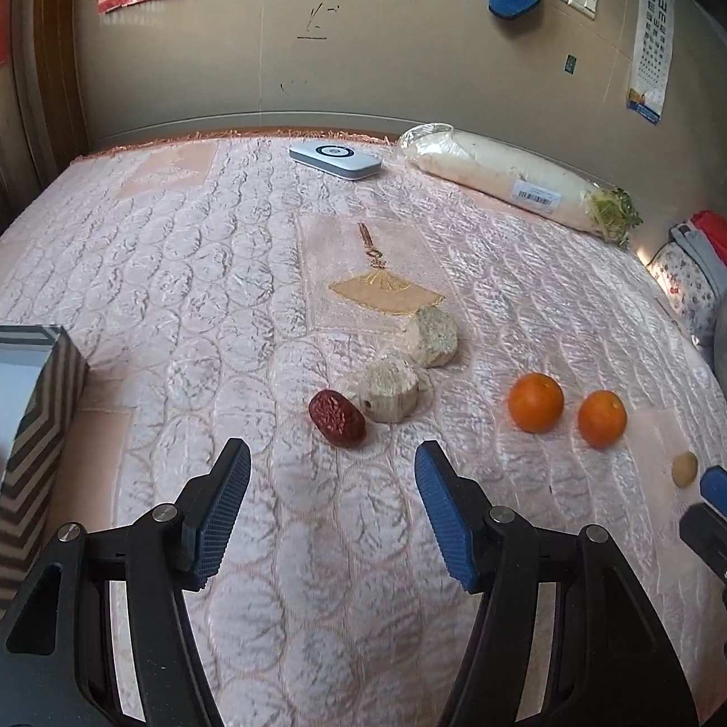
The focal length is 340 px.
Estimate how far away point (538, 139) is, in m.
0.567
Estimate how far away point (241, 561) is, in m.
0.118
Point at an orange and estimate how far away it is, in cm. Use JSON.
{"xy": [536, 400], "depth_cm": 15.2}
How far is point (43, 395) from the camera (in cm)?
11.6
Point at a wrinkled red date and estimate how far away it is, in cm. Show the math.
Position in the image: (336, 418)
Edges: (314, 396), (360, 442)
Span in the image = √((360 - 314)² + (442 - 396)²) = 65 px
Real span ≈ 2.9 cm
Depth = focal length × real span / span in the image = 340 × 2.9 / 65 = 15.2 cm
